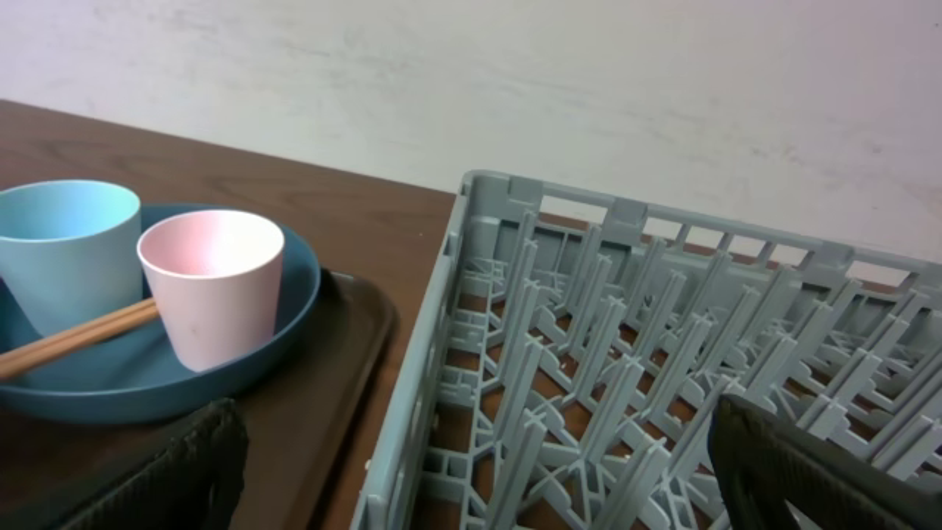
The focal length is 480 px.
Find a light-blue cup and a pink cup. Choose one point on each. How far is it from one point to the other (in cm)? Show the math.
Light-blue cup: at (69, 220), depth: about 29.9 cm
Pink cup: at (211, 251), depth: about 30.6 cm
Offset across the image: about 8.9 cm
Depth offset = 30.6 - 29.9 = 0.7 cm
Distance = sqrt(offset across the image^2 + depth offset^2) = sqrt(8.9^2 + 0.7^2) = 8.9 cm
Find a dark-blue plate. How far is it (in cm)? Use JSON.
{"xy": [128, 370], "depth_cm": 28.8}
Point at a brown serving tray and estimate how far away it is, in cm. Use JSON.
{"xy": [299, 405], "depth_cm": 29.2}
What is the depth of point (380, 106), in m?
0.586
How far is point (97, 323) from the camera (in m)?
0.260
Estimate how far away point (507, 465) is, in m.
0.218
